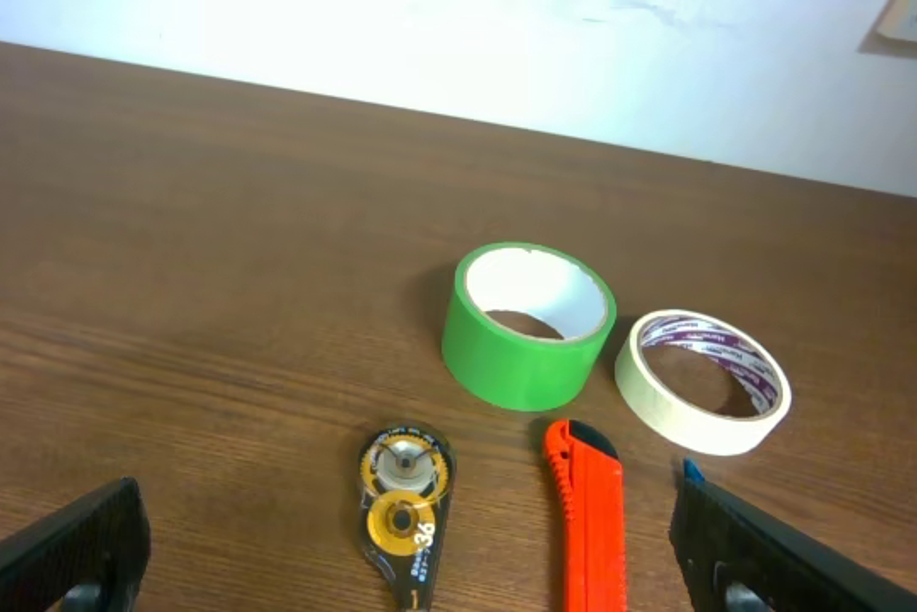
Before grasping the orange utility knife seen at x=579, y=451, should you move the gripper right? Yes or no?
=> yes
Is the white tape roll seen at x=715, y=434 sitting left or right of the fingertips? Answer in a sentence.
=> To line up with the white tape roll seen at x=715, y=434, the gripper must shift right.
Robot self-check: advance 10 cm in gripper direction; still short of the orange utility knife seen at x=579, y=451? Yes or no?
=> yes
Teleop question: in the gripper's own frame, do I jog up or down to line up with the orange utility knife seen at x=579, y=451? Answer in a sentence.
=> In gripper coordinates, the vertical direction toward the orange utility knife seen at x=579, y=451 is down.
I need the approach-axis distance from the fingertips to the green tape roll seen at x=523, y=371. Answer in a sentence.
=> Counting only the direction the gripper points, the green tape roll seen at x=523, y=371 is ahead of the jaw tips by 17 cm.
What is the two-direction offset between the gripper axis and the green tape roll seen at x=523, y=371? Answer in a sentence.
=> The in-plane displacement from the gripper axis to the green tape roll seen at x=523, y=371 amounts to 5 cm right and 8 cm down.
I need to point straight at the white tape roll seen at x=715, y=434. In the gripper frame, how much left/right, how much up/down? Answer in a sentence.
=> The sideways and vertical offset from the gripper's axis to the white tape roll seen at x=715, y=434 is 16 cm right and 11 cm down.
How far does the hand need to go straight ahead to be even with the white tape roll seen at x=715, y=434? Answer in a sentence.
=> The approach depth from the fingertips to the white tape roll seen at x=715, y=434 is about 16 cm.
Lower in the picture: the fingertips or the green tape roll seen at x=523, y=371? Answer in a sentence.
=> In the picture, the fingertips appear lower than the green tape roll seen at x=523, y=371.
